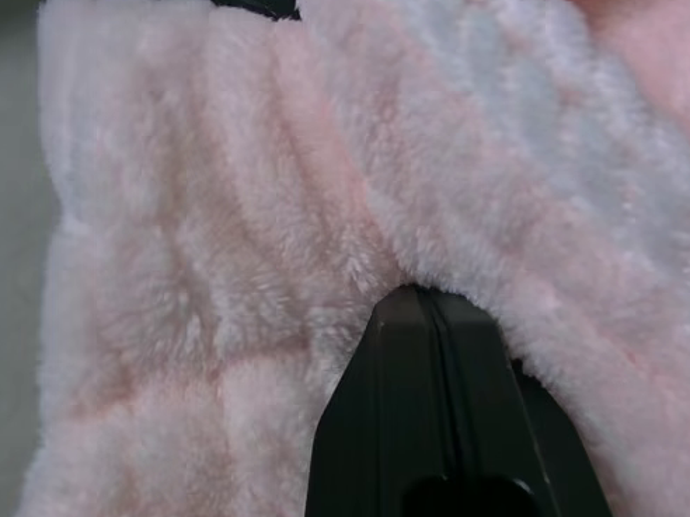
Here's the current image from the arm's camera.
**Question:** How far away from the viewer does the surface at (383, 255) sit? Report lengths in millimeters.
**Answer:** 84 millimeters

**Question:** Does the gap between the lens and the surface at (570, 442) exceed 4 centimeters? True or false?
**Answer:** true

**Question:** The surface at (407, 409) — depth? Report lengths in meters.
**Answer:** 0.064 meters

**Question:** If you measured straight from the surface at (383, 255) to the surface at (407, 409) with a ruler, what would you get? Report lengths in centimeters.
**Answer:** 2.7 centimeters

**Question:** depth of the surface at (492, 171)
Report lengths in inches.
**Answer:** 2.8 inches

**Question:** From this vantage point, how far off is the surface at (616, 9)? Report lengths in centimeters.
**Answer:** 8.4 centimeters

